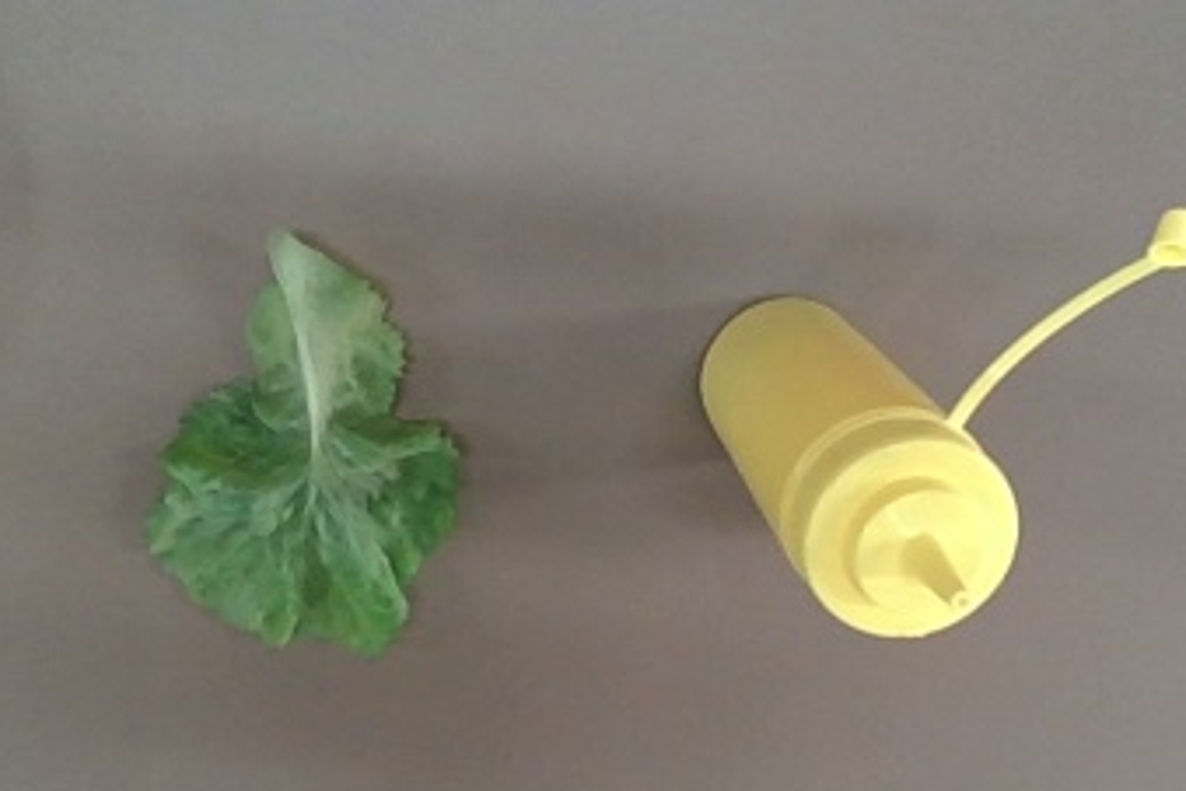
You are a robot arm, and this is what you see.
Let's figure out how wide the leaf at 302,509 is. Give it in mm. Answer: Approximately 109 mm
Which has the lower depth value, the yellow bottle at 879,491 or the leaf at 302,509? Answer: The yellow bottle
